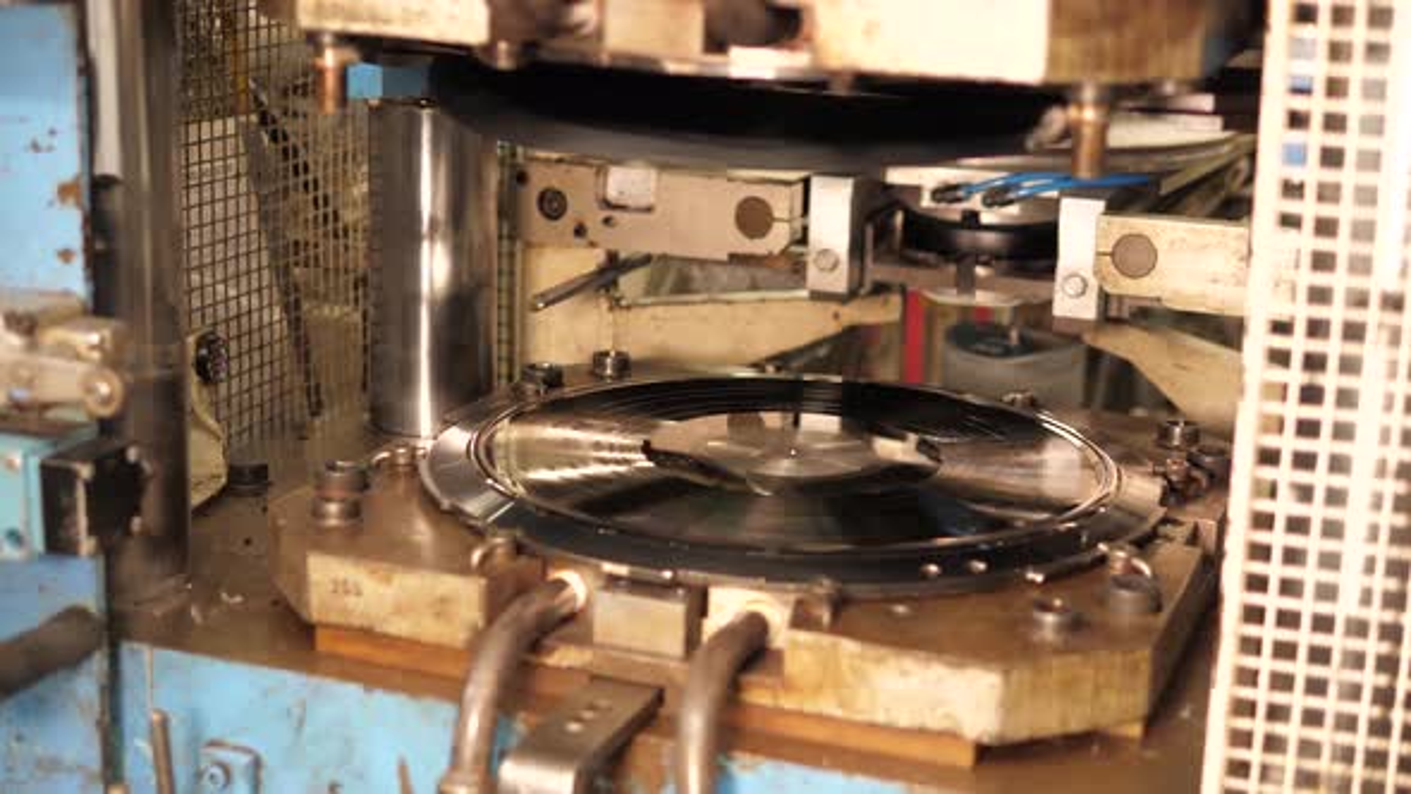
In camera coordinates, the shiny chrome cylinder near (429, 266) has a depth of 1.62 m.
The distance from the camera to the metal bracket near (656, 209) is 1.64 m.
Measured from the camera, the spot at pixel (921, 206) sits behind the spot at pixel (558, 17) by 0.36 m.
The spot at pixel (254, 477) has a depth from the camera of 1.58 m.
